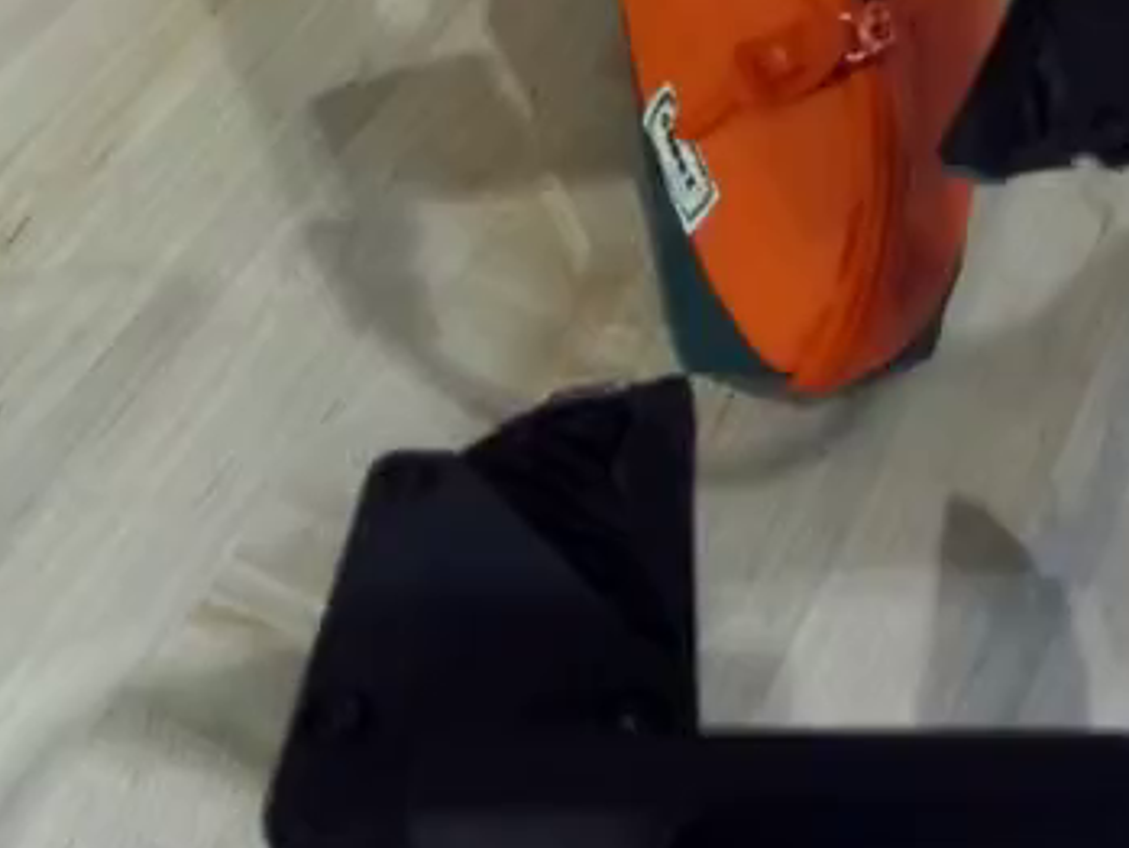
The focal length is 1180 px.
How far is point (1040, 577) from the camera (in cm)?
33.8
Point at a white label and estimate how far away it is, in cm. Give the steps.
Position in the image: (690, 189)
Opposite edges: (652, 99), (705, 218)
Span in the image = sqrt((705 - 652)^2 + (218 - 99)^2) = 130 px
Physical span: about 3.7 cm
Depth = focal length * physical span / span in the image = 1180 * 3.7 / 130 = 33.6 cm
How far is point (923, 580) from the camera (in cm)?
33.1
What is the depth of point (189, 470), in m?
0.31
